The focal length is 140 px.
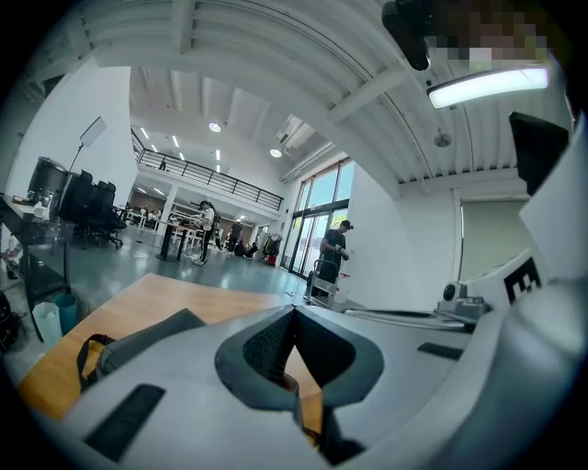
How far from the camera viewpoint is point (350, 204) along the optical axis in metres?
3.39

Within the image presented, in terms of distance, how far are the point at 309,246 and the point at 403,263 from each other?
3164mm

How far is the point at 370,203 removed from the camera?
2859 millimetres

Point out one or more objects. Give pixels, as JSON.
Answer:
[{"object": "bag", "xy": [138, 340]}]

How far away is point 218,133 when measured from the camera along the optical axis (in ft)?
16.48

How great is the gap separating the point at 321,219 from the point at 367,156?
3.04m

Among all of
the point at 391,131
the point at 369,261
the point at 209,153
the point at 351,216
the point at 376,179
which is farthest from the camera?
the point at 209,153

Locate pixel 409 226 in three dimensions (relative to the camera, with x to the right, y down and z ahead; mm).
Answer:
(2078, -193, 2015)

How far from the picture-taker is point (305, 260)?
479.4 centimetres

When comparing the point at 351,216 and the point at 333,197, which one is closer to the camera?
the point at 351,216

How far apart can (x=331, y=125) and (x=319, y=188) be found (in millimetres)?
3986

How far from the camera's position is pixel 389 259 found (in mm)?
2201

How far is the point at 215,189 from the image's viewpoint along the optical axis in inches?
220.22

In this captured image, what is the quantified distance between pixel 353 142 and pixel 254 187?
5.76 m

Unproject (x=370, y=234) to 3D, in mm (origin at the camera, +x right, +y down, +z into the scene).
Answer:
(1653, -54, 2672)

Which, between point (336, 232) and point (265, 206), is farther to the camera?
point (265, 206)

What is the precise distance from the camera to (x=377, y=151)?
5.571 feet

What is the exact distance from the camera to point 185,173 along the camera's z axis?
5149 mm
